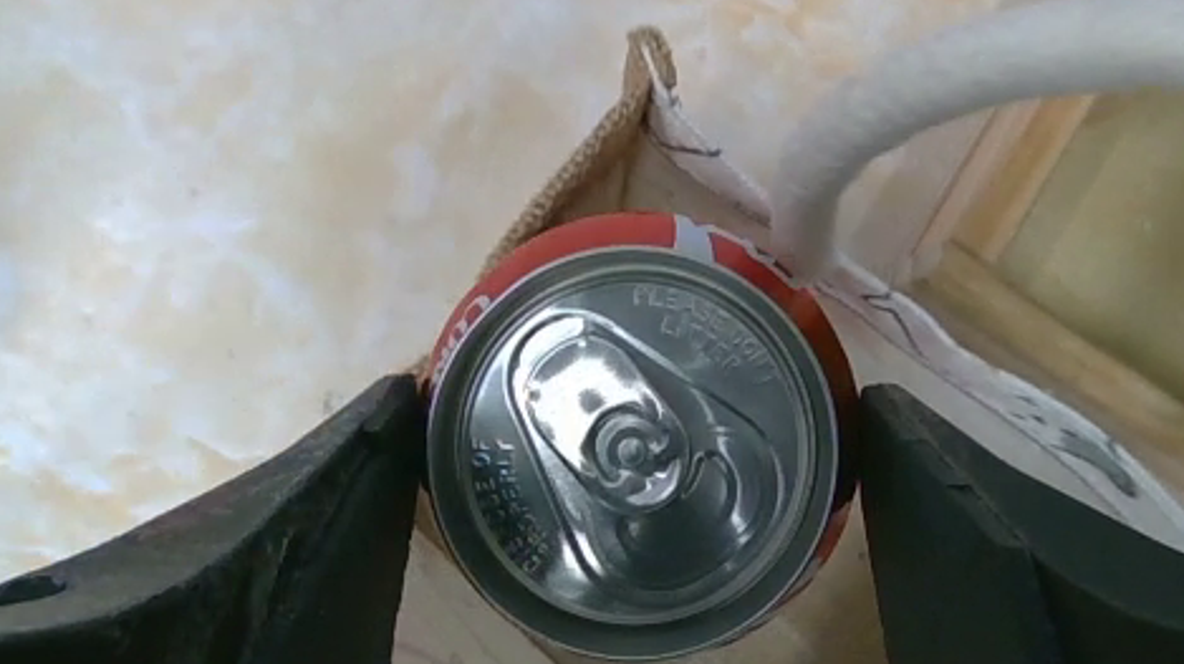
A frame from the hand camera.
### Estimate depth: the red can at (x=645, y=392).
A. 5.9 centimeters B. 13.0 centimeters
B.

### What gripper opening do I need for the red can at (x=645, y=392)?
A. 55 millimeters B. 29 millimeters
A.

